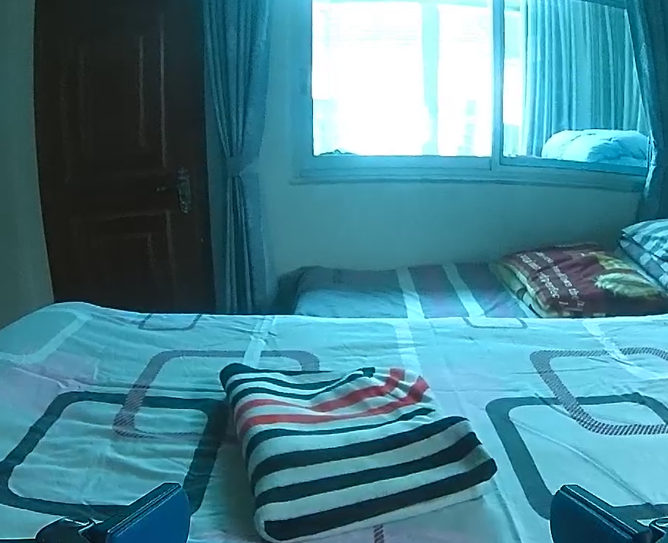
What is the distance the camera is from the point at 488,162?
7.719ft

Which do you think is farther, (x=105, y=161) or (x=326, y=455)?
(x=105, y=161)

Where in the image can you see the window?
(468, 32)

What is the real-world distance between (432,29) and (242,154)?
1.02 metres

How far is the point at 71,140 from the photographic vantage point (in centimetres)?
231.2

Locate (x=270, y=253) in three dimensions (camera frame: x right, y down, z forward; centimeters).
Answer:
(-27.3, -7.9, 236.9)

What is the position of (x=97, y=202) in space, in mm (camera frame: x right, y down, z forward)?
(-1095, -349, 2386)

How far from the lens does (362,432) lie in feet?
1.74

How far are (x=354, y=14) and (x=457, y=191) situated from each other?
0.93 m

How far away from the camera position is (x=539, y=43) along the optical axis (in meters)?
2.45

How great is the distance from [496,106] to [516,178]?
0.34 m

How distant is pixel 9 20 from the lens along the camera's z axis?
2.01 metres

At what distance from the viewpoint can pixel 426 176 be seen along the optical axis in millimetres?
2332

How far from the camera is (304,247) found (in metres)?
2.38

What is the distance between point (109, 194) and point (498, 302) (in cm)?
175.6

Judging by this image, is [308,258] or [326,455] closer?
[326,455]

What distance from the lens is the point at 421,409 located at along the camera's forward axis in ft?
1.90
